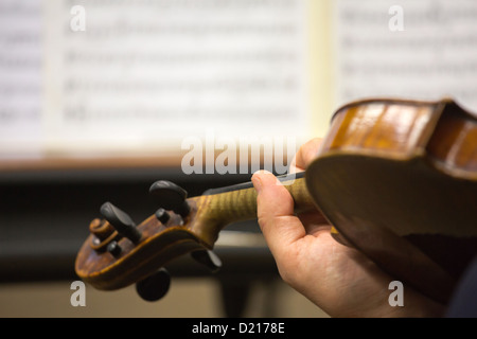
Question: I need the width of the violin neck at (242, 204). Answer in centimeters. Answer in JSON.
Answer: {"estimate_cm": 2.5}

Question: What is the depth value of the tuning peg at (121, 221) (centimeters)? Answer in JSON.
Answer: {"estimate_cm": 50.4}

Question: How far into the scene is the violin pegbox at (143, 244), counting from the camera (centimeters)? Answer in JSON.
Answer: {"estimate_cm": 51.6}

